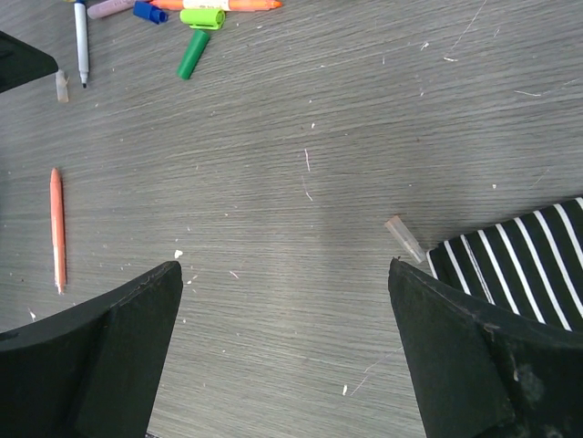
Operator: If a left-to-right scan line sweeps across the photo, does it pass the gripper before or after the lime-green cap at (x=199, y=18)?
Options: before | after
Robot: after
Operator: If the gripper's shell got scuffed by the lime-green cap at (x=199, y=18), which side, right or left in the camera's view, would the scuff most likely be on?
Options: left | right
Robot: left
